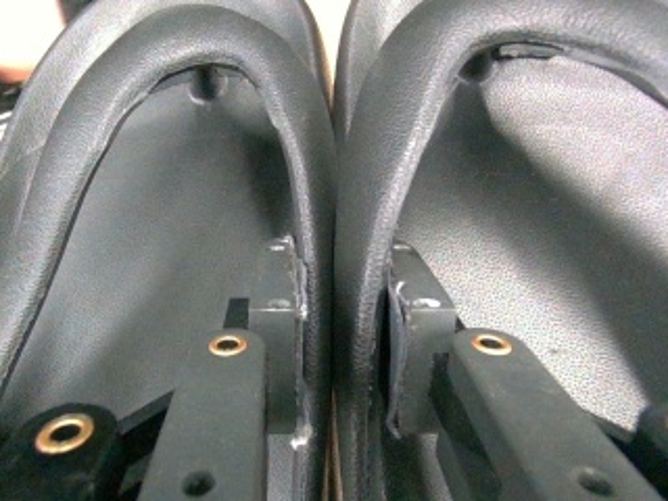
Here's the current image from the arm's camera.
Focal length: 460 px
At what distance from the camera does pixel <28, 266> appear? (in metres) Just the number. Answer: 0.092
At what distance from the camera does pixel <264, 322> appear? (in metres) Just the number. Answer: 0.076
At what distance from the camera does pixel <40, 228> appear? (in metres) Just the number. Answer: 0.092
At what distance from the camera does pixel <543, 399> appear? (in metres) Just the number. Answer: 0.061
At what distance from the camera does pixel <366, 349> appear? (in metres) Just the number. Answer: 0.085
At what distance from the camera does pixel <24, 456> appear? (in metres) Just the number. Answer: 0.051
